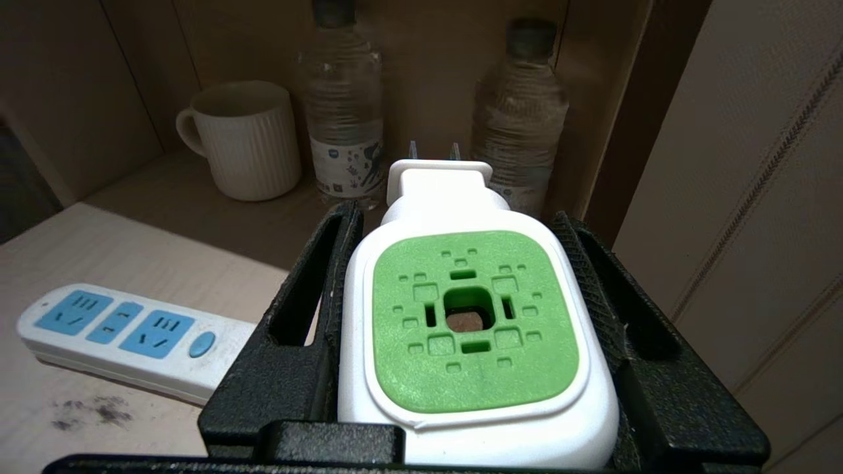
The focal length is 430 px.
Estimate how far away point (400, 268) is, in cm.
8.2
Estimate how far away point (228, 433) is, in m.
0.06
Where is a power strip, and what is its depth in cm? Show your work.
Location: (125, 335)
Endpoints: (122, 382), (143, 297)
Size in the image = sqrt((143 - 122)**2 + (382 - 297)**2) = 88 px
True size ~ 5.9 cm
Distance = focal length * true size / size in the image = 430 * 5.9 / 88 = 28.8 cm
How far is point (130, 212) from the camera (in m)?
0.46
